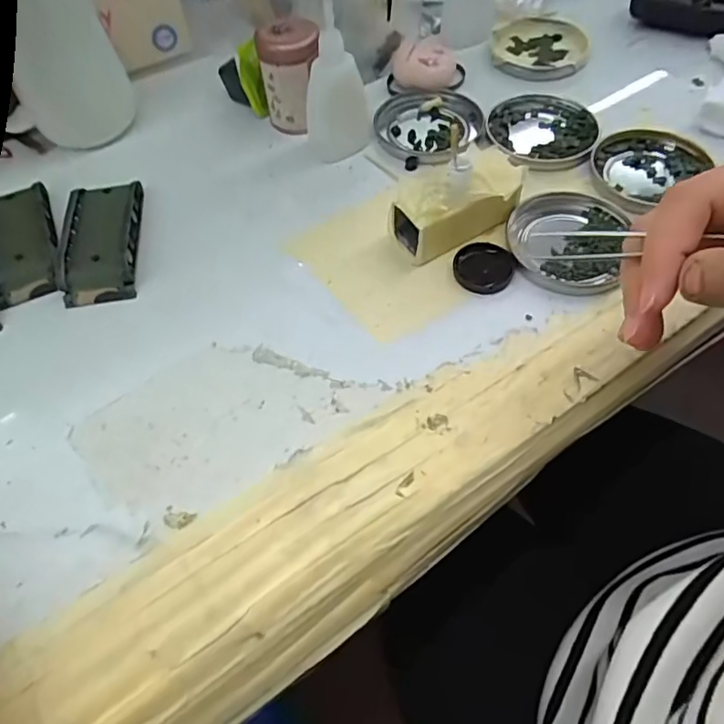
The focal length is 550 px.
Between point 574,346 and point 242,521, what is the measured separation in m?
0.197

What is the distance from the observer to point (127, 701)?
21.6 cm

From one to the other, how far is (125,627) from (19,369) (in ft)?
0.529

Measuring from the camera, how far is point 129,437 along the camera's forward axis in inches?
11.23

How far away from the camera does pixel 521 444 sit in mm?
272

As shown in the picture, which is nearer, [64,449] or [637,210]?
[64,449]

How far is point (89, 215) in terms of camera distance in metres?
0.361

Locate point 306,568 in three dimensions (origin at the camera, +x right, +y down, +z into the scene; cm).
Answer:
(-2.4, 9.0, 23.9)

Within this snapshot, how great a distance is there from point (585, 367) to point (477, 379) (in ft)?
0.192

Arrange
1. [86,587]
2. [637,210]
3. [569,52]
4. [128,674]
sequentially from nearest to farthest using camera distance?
1. [128,674]
2. [86,587]
3. [637,210]
4. [569,52]

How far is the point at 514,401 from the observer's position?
11.26 inches

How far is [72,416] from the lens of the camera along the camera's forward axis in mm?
292

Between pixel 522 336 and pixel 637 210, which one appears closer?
pixel 522 336

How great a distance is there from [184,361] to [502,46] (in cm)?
38.4

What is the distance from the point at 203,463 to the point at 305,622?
9.2 cm

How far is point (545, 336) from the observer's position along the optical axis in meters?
0.307

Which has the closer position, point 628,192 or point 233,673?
point 233,673

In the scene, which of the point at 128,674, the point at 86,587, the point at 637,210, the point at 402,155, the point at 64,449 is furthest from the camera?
the point at 402,155

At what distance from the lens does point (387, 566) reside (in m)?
0.247

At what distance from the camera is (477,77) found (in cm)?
44.8

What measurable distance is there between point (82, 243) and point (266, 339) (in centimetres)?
14.0

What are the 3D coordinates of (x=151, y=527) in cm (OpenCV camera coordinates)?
(-10.0, 7.8, 25.9)

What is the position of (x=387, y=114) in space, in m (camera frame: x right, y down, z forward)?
(0.020, -0.189, 0.418)
